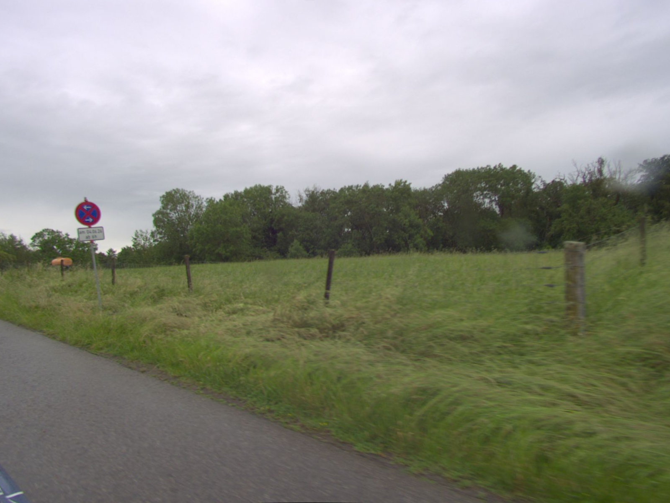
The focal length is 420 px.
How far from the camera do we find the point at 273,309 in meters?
7.75

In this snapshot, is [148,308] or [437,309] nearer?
[437,309]

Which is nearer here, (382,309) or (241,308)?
(382,309)

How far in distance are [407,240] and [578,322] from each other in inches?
3018

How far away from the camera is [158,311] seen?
823cm

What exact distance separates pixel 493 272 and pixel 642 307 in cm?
576

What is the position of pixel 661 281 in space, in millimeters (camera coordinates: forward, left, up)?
(6403, -4768, -435)

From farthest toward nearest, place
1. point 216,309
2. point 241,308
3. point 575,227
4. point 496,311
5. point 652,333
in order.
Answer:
1. point 575,227
2. point 216,309
3. point 241,308
4. point 496,311
5. point 652,333

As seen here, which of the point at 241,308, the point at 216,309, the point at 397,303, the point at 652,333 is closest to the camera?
the point at 652,333

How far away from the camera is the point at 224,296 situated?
337 inches

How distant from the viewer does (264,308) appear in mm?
7547

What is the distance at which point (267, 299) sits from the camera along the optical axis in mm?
8007

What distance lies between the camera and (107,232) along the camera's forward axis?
33.1 ft

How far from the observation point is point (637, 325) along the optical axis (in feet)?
14.4

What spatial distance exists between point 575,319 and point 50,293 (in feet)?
45.7

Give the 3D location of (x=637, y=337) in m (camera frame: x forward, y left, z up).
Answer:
(4.29, -2.97, -0.82)

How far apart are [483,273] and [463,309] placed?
4.81 meters

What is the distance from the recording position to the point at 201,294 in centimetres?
937

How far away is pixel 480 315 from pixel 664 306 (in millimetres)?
1900

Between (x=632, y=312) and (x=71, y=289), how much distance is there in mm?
15584

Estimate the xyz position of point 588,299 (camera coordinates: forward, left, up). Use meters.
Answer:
(4.91, -2.86, -0.52)

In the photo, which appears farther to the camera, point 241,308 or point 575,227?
point 575,227

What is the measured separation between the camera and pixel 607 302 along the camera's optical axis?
5.22 meters
